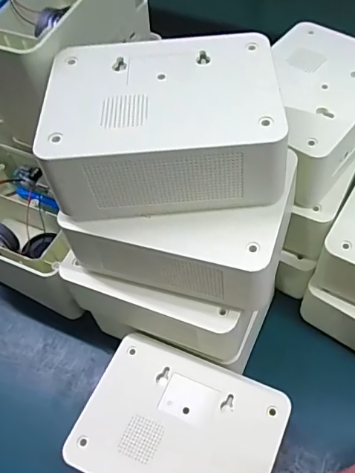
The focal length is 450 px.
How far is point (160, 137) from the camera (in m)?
0.252
